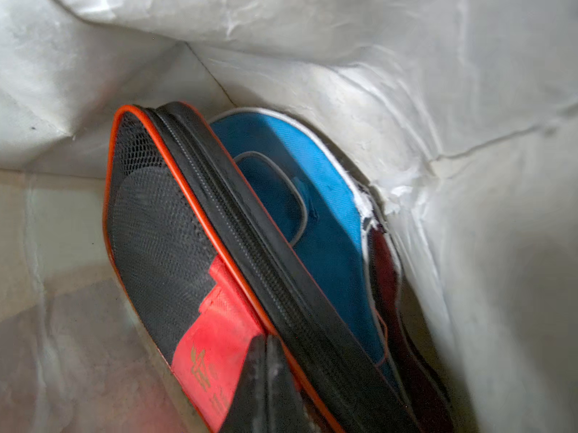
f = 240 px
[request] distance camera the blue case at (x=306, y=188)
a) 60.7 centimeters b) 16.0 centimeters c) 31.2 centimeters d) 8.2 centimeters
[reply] b
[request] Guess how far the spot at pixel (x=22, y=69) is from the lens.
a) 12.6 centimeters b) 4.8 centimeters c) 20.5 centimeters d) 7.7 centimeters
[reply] d
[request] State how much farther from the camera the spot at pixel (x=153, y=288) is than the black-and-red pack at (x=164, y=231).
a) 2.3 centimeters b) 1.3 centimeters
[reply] a
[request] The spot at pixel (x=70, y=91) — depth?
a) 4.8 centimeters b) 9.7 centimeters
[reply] b
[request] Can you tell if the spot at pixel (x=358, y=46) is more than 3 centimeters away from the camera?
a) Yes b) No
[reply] a
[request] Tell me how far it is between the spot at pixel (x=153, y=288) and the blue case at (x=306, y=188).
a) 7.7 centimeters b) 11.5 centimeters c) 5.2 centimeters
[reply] b
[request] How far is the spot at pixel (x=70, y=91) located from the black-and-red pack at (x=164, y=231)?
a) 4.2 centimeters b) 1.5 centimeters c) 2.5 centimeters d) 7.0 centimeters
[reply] d
